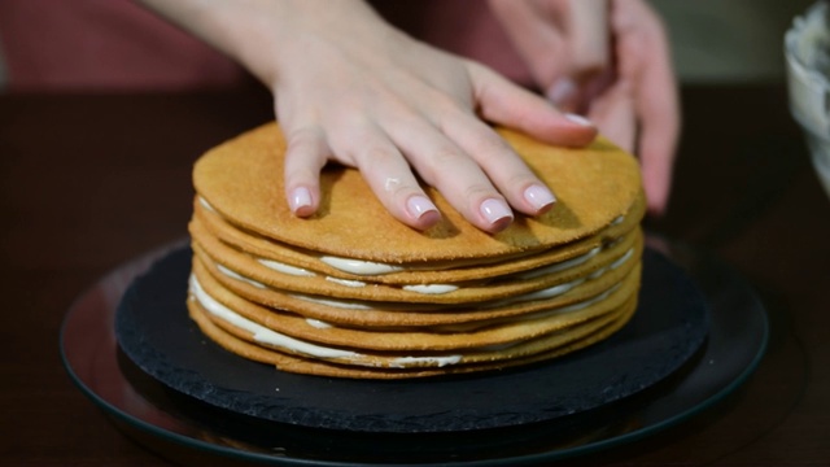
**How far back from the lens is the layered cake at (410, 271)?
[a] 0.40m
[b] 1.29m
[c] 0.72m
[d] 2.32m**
[c] 0.72m

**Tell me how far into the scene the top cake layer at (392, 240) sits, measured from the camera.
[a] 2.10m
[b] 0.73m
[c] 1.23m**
[b] 0.73m

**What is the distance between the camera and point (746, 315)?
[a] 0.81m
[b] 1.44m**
[a] 0.81m

